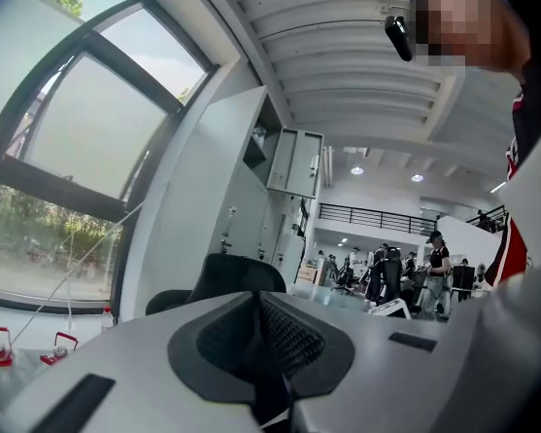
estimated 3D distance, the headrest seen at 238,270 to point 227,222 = 6.8 inches.
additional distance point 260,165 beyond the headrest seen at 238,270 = 15.1 inches.
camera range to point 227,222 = 20.0 inches.
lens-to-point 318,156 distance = 31.9 inches.
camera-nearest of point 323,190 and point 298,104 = Point 298,104.
